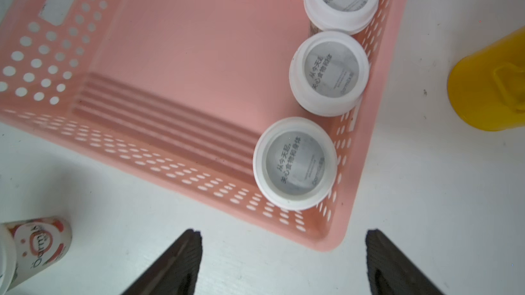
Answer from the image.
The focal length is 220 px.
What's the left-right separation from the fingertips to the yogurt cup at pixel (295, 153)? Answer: 1.3 cm right
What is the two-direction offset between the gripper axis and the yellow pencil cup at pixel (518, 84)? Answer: 20.5 cm right; 3.0 cm up
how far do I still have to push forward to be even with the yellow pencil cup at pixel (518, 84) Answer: Approximately 11.8 cm
